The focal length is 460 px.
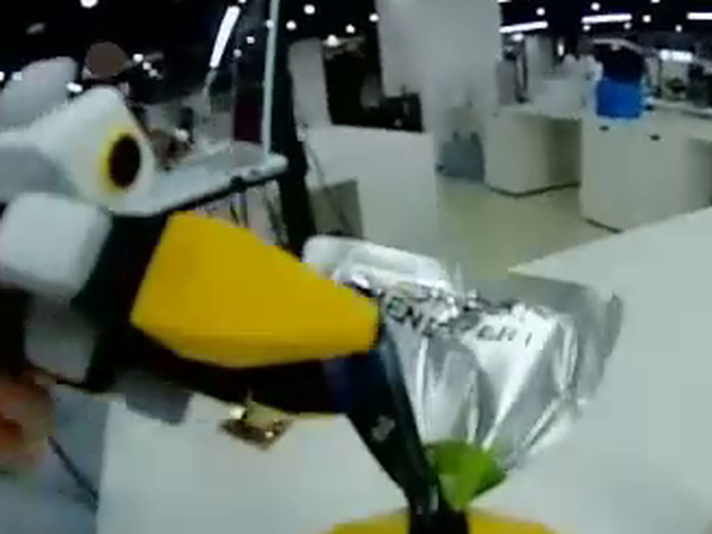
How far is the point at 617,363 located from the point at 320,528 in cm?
32.9

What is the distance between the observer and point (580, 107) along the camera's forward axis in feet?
9.118

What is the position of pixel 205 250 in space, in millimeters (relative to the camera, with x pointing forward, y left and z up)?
(102, 35, 4)

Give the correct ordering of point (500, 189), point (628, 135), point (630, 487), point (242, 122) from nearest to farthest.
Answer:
point (630, 487), point (242, 122), point (628, 135), point (500, 189)

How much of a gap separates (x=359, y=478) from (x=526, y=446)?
9.54 inches

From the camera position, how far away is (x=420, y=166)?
6.628 feet

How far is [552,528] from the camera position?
0.791 feet

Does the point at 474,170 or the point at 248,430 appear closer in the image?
the point at 248,430

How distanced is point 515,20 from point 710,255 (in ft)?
16.554

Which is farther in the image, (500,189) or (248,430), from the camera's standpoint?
(500,189)

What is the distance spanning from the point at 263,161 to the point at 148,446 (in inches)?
13.97

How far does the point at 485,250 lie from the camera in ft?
8.317

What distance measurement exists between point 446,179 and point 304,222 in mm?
3717

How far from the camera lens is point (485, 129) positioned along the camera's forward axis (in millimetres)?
3634

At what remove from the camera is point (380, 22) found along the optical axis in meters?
4.432

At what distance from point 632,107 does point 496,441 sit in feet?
9.931

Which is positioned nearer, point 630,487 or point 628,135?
point 630,487

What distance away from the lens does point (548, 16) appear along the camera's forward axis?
449.5 cm

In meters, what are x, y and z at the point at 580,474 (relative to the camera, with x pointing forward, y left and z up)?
(0.278, -0.161, -0.152)

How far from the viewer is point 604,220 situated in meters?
2.585

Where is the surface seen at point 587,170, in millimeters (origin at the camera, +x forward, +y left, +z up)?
(2655, -1480, 668)

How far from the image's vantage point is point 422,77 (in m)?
4.150

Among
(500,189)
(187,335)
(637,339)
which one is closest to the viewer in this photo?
(187,335)
